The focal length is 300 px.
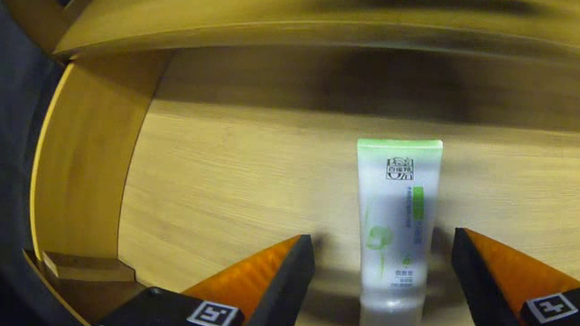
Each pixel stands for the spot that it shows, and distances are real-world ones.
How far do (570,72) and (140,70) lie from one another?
1.343ft

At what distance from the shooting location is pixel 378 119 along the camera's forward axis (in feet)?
0.646

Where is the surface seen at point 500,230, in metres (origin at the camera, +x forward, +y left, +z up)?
(0.152, -0.131, -0.057)

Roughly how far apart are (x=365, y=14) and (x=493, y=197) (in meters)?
0.155

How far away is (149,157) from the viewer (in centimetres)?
26.1

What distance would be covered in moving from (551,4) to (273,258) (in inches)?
7.11

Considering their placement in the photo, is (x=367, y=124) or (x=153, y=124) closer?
(x=367, y=124)

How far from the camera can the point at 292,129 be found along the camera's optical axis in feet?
0.714

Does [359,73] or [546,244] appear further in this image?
[359,73]

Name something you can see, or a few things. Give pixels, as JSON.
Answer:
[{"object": "tube", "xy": [396, 230]}]

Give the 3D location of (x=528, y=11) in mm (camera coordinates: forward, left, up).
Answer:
(68, -84, 64)

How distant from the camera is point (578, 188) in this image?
135 millimetres

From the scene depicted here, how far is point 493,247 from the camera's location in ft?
0.357

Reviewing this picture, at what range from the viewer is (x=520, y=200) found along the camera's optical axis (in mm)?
151

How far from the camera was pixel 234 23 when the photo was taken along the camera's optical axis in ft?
0.352

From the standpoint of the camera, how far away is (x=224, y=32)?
0.369ft

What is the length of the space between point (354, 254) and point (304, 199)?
54 mm

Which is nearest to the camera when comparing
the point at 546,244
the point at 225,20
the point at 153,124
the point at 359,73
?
the point at 225,20
